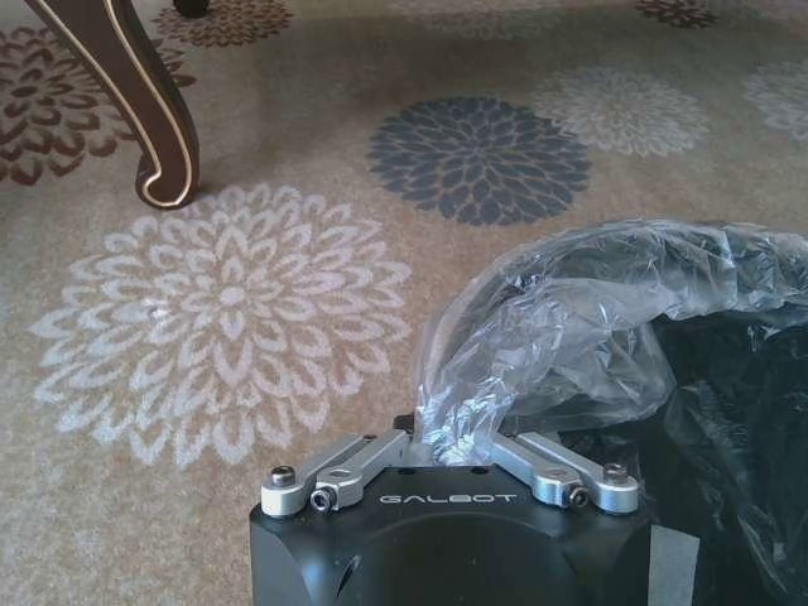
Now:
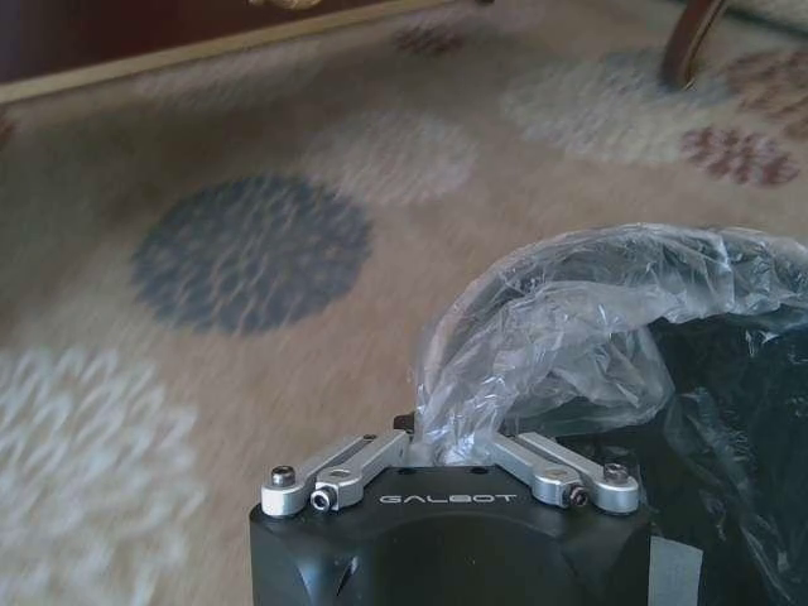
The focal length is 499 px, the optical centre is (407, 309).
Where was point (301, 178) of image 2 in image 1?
[529, 109]
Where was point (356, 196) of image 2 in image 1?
[580, 136]
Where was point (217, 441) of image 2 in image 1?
[426, 295]
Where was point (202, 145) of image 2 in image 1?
[443, 62]
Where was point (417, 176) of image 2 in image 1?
[643, 132]
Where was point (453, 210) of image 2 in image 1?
[675, 170]
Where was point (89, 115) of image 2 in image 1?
[349, 18]
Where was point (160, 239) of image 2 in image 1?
[398, 129]
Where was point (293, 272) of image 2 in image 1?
[511, 183]
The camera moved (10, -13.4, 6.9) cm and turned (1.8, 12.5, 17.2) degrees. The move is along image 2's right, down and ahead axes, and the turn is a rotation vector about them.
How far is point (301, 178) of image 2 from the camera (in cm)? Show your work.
Match in image 1: (529, 109)
Lens distortion: small
With the camera's turn undone = (529, 109) rotated by (-1.8, -12.5, -17.2) degrees = (359, 120)
Parallax in x = 359 − 301 = 58 px
Pixels from centre = 359 − 407 = -48 px
Depth = (focal length × move right − pixels from centre × move ahead) ÷ parallax = (499 × 10 − (-48) × 6.9) ÷ 58 = (4990 − (-331.2)) ÷ 58 = 5321.2 ÷ 58 = 91.7 cm
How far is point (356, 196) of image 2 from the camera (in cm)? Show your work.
Match in image 1: (580, 136)
Lens distortion: small
With the camera's turn undone = (580, 136) rotated by (-1.8, -12.5, -17.2) degrees = (413, 134)
Parallax in y = 134 − 196 = -62 px
Pixels from centre = 134 − 309 = -175 px
Depth = (focal length × move down − pixels from centre × move ahead) ÷ parallax = (499 × (-13.4) − (-175) × 6.9) ÷ (-62) = (-6686.6 − (-1207.5)) ÷ (-62) = -5479.1 ÷ (-62) = 88.4 cm
